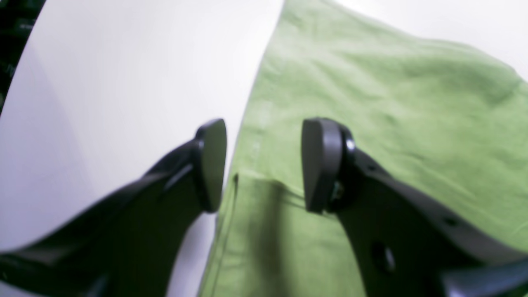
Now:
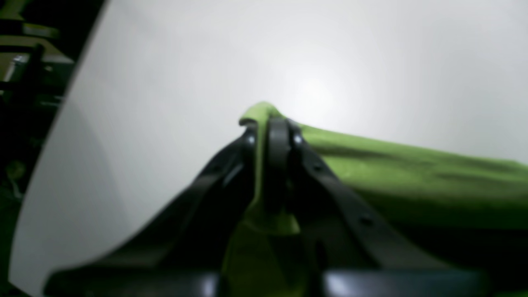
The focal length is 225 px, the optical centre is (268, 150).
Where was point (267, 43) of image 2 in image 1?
out of view
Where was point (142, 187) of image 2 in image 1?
[118, 176]
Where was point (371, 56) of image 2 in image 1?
[431, 33]
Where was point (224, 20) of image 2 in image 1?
out of view
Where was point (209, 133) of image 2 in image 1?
[205, 116]
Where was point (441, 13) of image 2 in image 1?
out of view
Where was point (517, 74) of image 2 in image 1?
out of view
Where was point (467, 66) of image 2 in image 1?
out of view
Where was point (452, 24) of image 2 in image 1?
out of view
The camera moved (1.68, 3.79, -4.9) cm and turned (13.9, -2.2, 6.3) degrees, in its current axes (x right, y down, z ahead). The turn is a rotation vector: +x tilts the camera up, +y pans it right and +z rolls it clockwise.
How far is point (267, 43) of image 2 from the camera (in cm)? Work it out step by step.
In image 1: out of view, so can't triangulate
Depth by eye ≈ 25.6 cm
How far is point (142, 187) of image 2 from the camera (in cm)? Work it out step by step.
In image 1: (118, 176)
Lens distortion: small
With the camera's turn undone = (118, 176) rotated by (-13.9, 2.2, -6.3) degrees = (127, 250)
Parallax in y = 250 − 187 = 63 px
Pixels from centre = 250 − 150 = 100 px
Depth = (focal length × move down − pixels from centre × move ahead) ÷ parallax = (225 × 3.79 − 100 × (-4.9)) ÷ 63 = (852.75 − (-490)) ÷ 63 = 1342.75 ÷ 63 = 21.3 cm
